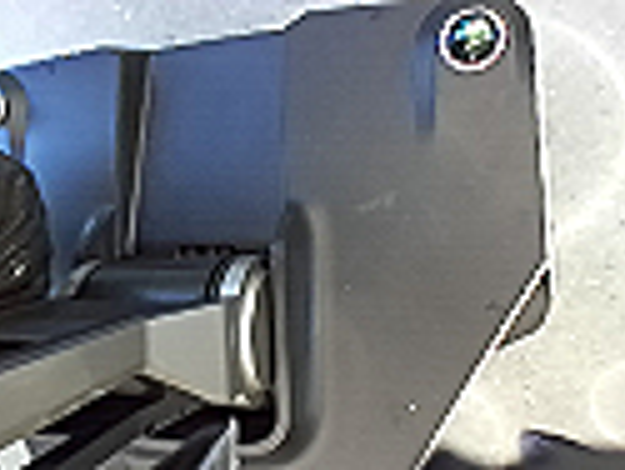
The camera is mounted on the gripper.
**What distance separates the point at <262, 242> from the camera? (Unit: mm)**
I'd say 438 mm.

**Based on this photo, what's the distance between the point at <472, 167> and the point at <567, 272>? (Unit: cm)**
The distance is about 35.9 cm.

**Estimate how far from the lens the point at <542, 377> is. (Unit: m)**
Approximately 0.654 m.

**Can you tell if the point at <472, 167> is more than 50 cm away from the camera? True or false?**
False.

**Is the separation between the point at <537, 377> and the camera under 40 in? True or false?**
True.

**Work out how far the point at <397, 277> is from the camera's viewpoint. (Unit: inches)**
Looks like 15.1 in.

